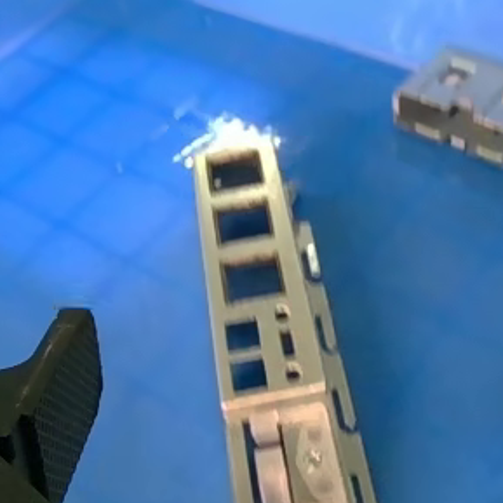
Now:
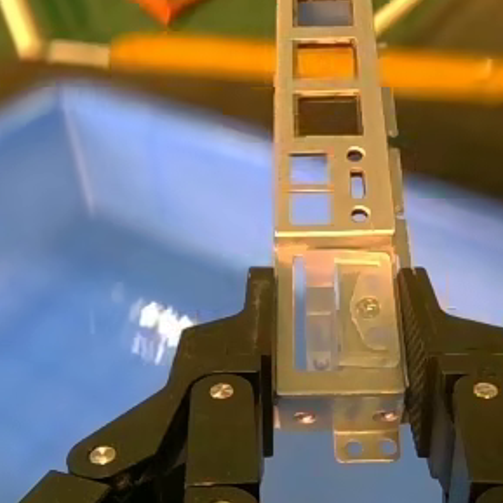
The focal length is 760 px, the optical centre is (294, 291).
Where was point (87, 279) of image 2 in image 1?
[109, 46]
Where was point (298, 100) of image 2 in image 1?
moved
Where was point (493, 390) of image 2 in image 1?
on the gripper
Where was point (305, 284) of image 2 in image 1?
moved
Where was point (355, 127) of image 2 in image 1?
moved
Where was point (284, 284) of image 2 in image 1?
moved
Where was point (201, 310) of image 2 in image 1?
[240, 77]
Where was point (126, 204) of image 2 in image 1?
out of view
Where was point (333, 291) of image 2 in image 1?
moved
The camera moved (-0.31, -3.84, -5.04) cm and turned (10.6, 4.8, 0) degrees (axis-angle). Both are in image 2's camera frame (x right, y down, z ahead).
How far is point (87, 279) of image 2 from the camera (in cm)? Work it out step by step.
Same point in image 1: (109, 46)
Lens distortion: small
Without the rotation = (109, 46) rotated by (-10.6, -4.8, 0) degrees = (49, 190)
Parallax in y = 190 - 279 = -89 px
Pixels from centre = 190 - 291 = -101 px
Depth = (focal length * move down - pixels from centre * move ahead) / parallax = (760 * (-3.84) - (-101) * (-5.04)) / (-89) = (-2918.4 - 509.04) / (-89) = -3427.44 / (-89) = 38.5 cm
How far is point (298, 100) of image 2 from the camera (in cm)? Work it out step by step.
Same point in image 1: it moved, so can't triangulate
Estimated depth ~ 19.2 cm
